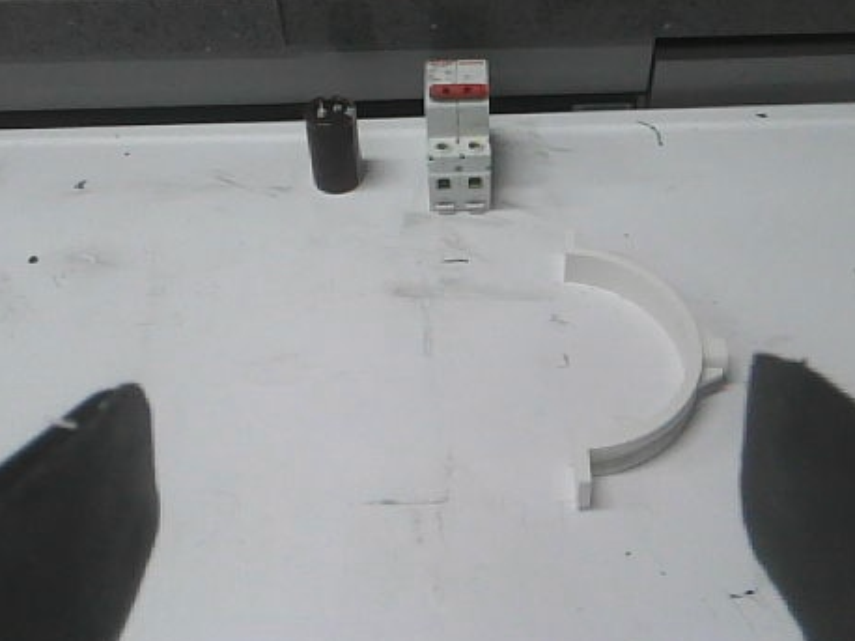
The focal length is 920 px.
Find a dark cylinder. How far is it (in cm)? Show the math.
Position in the image: (329, 116)
Edge pixels: (328, 98), (338, 193)
Span in the image = √((338 - 328)² + (193 - 98)²) = 96 px
Real span ≈ 5.7 cm
Depth = focal length × real span / span in the image = 920 × 5.7 / 96 = 54.6 cm
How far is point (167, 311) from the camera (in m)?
0.47
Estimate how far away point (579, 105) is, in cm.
59.9
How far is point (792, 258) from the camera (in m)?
0.49
